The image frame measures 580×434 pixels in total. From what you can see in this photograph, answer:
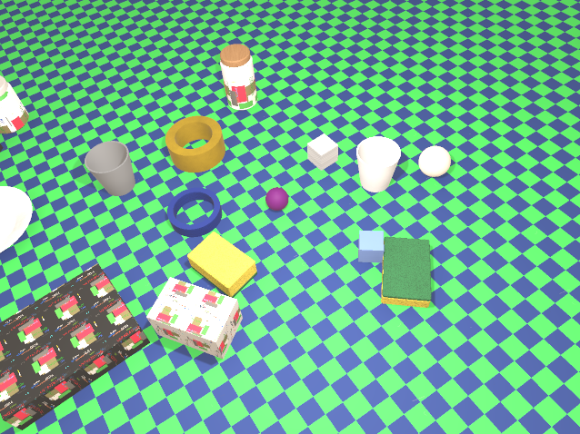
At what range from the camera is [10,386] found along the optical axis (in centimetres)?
69.1

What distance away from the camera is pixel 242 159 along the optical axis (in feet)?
3.31

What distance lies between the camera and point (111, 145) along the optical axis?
95.3cm

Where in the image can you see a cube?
[371,246]

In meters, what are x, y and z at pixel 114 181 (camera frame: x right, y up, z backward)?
(-0.329, 0.067, -0.925)

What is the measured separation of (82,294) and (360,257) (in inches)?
17.85

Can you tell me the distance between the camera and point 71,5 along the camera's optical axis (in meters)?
1.42

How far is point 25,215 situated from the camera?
3.070ft

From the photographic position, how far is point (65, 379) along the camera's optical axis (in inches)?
27.34

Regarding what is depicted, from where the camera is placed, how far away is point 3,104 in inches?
41.17

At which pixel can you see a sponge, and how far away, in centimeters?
(223,264), 81.3 centimeters

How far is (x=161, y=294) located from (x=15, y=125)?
2.033ft

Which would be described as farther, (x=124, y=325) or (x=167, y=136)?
(x=167, y=136)

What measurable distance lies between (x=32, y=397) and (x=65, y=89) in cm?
77.4

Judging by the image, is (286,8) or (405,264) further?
(286,8)

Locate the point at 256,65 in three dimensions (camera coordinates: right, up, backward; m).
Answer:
(-0.079, 0.358, -1.192)

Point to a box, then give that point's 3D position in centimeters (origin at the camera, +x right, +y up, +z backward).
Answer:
(195, 317), at (-13.9, -14.9, -73.0)

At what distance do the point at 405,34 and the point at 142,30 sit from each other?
0.68 m

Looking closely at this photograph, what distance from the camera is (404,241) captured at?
2.735 feet
